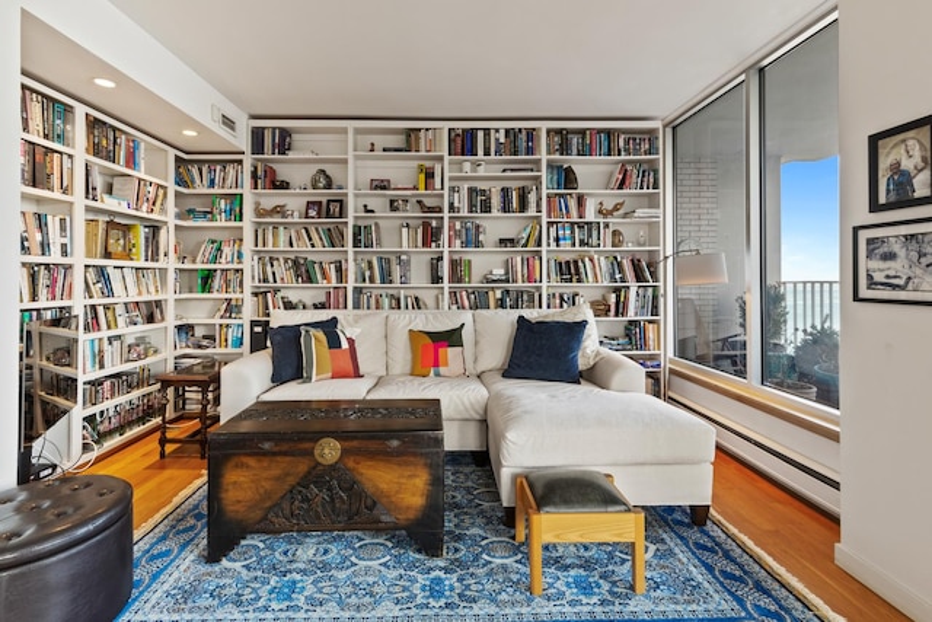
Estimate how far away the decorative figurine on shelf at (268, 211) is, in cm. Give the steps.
Opposite edges: (253, 210), (286, 212)
True size ≈ 28.5 cm
Size in the image = sqrt((286 - 253)^2 + (212 - 210)^2) = 33 px
Focal length ≈ 500 px
Depth = focal length * true size / size in the image = 500 * 28.5 / 33 = 431.8 cm
